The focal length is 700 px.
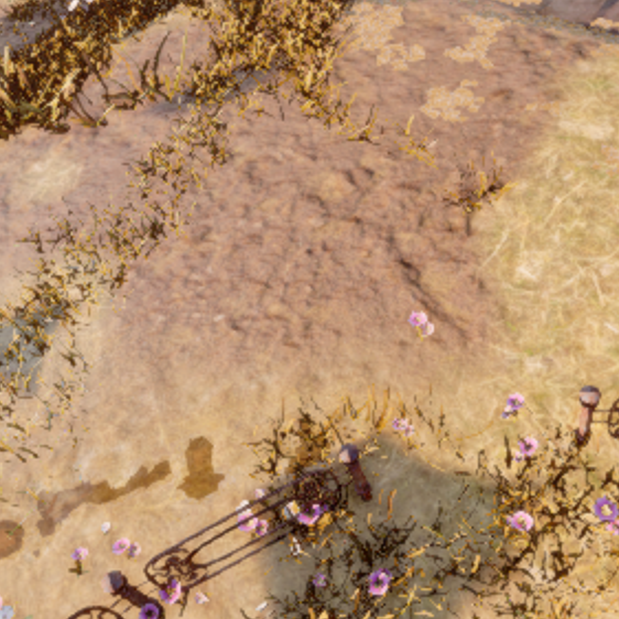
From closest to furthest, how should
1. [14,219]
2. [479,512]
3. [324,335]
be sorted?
[479,512] < [324,335] < [14,219]

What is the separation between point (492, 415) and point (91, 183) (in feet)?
20.9

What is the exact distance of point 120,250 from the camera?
901cm

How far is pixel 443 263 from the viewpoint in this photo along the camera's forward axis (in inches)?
305

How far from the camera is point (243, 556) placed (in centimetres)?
643

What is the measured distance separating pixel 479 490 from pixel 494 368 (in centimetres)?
123

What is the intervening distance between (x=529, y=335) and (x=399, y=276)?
1.59 m

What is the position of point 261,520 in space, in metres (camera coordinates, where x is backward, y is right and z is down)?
(-6.24, -0.38, 1.79)

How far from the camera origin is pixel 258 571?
20.7ft

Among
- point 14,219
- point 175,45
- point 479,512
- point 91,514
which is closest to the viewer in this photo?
point 479,512

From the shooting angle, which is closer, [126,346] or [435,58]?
[126,346]

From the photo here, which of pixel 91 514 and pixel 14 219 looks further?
pixel 14 219

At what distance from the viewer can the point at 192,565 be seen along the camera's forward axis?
19.4ft

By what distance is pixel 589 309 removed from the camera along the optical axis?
697cm

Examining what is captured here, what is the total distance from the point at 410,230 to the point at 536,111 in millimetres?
2572

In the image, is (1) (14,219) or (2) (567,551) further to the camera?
(1) (14,219)

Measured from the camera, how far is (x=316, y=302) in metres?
7.86

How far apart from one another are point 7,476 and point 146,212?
11.7 ft

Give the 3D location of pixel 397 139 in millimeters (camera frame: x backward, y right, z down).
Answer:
(-9107, 1192, -2260)

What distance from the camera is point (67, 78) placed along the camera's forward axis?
1122 cm

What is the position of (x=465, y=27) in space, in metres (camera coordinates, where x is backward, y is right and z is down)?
(-10.29, 2.41, -4.31)

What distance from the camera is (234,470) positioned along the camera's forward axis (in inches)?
272

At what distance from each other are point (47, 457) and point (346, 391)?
3115 mm
